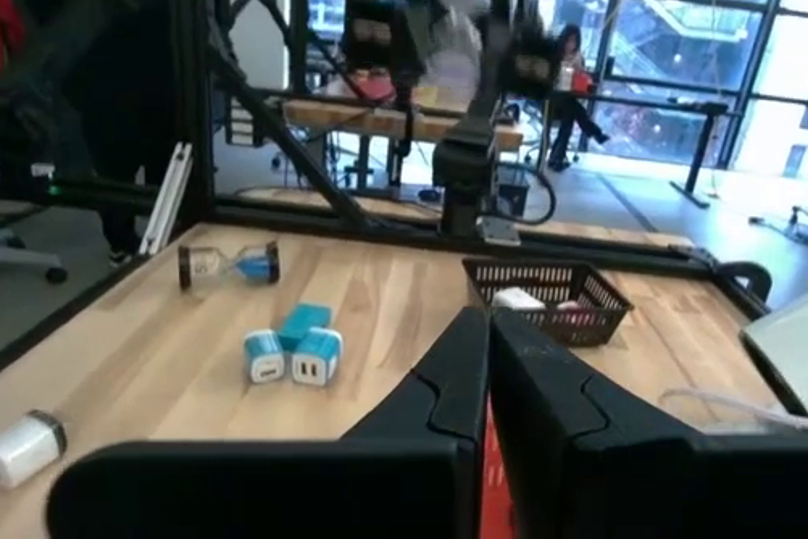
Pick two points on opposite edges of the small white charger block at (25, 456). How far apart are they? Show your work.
True size ≈ 3.0 cm
Edges: (8, 430), (36, 471)
Size in the image = sqrt((36 - 8)^2 + (471 - 430)^2) = 50 px
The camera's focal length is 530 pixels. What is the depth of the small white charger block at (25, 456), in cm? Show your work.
Depth = focal length * true size / size in the image = 530 * 3.0 / 50 = 31.8 cm
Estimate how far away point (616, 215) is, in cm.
344.6
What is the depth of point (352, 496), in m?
0.036
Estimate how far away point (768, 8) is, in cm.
398.1
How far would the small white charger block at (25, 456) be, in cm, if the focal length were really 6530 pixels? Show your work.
Depth = focal length * true size / size in the image = 6530 * 3.0 / 50 = 391.8 cm
